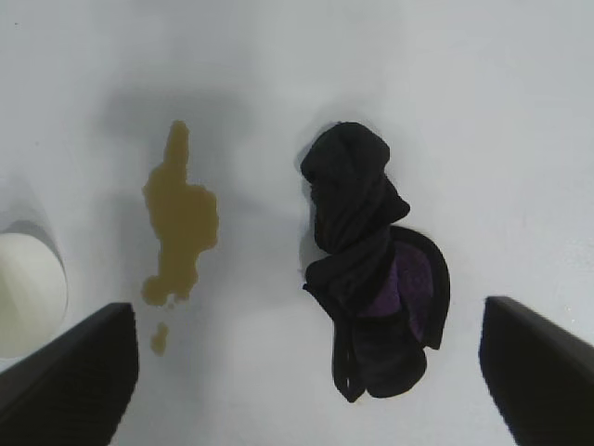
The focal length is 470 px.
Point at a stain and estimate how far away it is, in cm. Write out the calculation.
Position in the image: (160, 339)
Edges: (156, 354), (162, 323)
Apparent size = sqrt((162 - 156)^2 + (354 - 323)^2) = 32 px
Physical size: about 1.8 cm
Depth = focal length * physical size / apparent size = 470 * 1.8 / 32 = 26.4 cm
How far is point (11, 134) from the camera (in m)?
0.323
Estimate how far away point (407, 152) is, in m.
0.265
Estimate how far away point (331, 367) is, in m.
0.262
